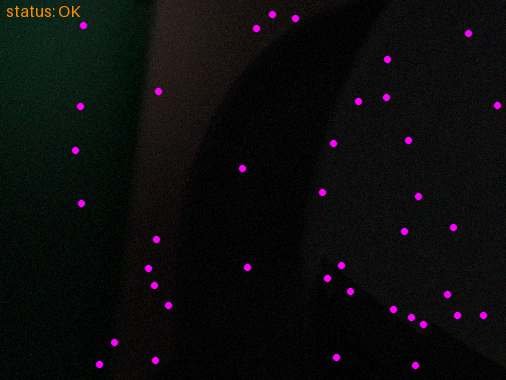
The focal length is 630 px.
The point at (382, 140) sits 12.4cm from the camera.
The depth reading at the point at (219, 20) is 21.0cm.
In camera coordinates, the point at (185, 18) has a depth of 20.5cm.
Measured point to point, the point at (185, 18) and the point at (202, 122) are 3.9cm apart.
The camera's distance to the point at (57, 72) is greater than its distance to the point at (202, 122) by 3.4cm.
